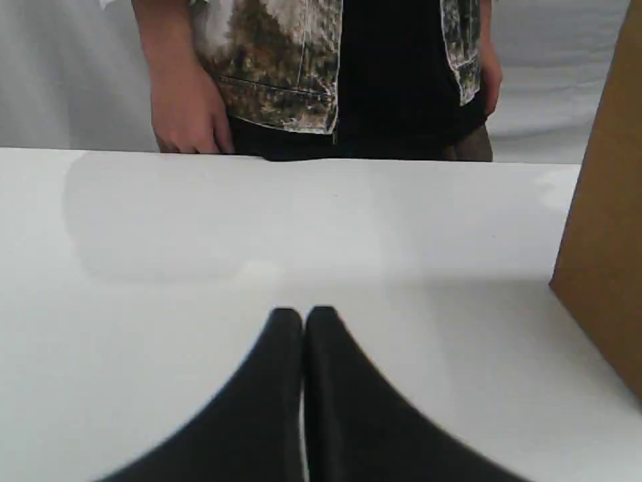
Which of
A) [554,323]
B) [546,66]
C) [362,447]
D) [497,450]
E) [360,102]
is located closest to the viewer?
[362,447]

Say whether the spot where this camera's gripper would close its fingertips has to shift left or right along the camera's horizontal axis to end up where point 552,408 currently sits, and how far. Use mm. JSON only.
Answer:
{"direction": "right", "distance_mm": 138}

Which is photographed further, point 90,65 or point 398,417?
point 90,65

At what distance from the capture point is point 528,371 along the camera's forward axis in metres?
0.394

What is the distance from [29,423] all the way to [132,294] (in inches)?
4.90

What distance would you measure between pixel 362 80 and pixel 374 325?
36.5cm

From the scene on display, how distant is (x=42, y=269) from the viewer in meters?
0.466

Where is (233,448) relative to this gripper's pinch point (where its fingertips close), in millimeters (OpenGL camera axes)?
(-7, -1, 54)

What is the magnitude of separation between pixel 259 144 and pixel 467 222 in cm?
25.2

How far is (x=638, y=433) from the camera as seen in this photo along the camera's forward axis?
355mm

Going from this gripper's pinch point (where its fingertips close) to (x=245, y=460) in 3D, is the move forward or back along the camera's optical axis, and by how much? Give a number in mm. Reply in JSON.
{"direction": "back", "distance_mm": 57}

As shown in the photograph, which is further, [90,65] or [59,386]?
[90,65]

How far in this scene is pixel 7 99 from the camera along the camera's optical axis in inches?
45.59

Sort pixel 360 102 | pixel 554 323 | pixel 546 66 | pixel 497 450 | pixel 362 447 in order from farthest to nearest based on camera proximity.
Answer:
pixel 546 66, pixel 360 102, pixel 554 323, pixel 497 450, pixel 362 447

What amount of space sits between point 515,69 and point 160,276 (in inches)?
34.01

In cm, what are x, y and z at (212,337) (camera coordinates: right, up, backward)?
(-7.2, -6.5, -40.5)

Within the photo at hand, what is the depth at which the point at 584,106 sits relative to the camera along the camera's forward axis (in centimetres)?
115.5

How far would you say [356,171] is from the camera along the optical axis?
65.2cm

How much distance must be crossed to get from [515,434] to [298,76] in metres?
0.429

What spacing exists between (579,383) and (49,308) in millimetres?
355

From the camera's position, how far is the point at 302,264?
48.7cm

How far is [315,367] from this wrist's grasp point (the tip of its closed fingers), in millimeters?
30

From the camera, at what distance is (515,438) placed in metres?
0.347

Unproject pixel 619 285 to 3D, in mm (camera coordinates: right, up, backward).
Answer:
(189, -28, -394)

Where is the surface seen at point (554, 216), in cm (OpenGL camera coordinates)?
(21.9, 2.3, -57.8)

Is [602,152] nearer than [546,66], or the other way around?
[602,152]

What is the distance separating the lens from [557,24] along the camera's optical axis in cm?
105.3
